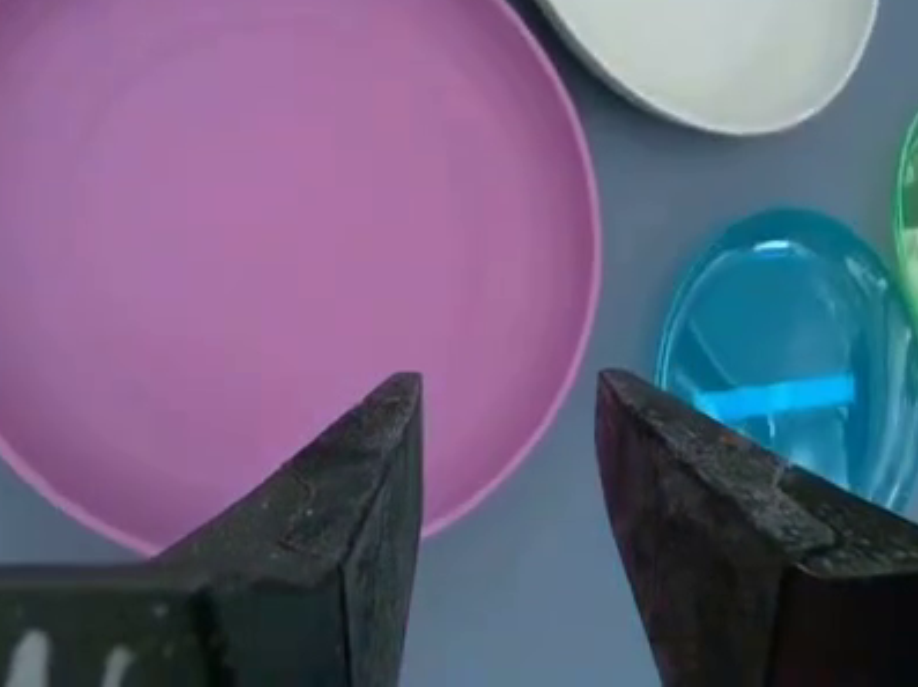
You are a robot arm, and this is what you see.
Operator: Does aligning the hand with the pink translucent plate at (248, 202) involve moving right?
Robot: no
Operator: What is the depth gap between the gripper fingertips and the pink translucent plate at (248, 202), along the approach direction only, in metres?
Robot: approx. 0.113 meters
